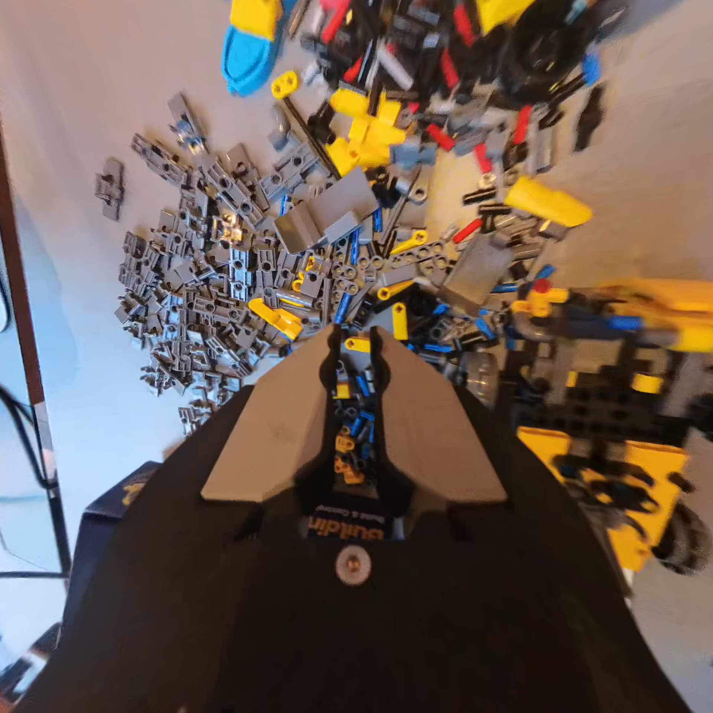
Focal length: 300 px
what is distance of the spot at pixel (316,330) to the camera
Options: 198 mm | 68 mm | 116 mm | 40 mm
198 mm
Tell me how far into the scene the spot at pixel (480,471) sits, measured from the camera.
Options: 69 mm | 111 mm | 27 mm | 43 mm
69 mm
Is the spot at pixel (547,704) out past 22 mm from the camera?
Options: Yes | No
Yes
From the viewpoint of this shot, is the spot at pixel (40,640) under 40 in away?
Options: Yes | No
Yes
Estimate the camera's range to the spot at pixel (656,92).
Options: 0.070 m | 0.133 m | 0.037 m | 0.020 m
0.133 m
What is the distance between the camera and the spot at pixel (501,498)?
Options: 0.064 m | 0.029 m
0.064 m
